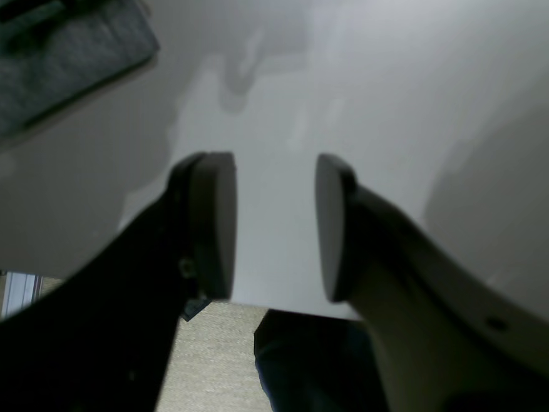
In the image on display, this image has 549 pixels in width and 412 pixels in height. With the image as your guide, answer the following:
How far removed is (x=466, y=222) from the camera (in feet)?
0.966

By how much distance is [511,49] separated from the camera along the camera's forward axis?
27.4 cm

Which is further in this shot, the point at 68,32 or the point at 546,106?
the point at 546,106

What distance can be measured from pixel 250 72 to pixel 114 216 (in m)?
0.127

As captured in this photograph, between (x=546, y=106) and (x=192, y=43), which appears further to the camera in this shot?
(x=546, y=106)

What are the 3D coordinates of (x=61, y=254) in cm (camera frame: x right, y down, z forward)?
(-13.2, 3.0, 21.2)

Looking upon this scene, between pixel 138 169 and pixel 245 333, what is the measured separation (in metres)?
0.902

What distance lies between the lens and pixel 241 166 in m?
0.234

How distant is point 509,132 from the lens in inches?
11.32

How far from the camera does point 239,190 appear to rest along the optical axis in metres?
0.237

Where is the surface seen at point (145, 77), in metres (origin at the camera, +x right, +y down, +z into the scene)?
(-0.078, -0.078, 0.207)

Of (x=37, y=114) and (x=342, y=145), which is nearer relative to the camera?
(x=37, y=114)

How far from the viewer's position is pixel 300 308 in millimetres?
267

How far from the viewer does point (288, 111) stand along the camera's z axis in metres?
0.236

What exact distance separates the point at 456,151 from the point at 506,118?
0.054 m

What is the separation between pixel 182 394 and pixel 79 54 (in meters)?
1.060

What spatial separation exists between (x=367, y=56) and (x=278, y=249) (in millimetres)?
152

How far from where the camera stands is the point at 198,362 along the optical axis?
1002 millimetres

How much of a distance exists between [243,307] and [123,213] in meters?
0.842

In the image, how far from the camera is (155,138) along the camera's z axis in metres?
0.215

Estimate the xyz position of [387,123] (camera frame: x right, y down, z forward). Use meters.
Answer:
(0.085, -0.062, 0.258)
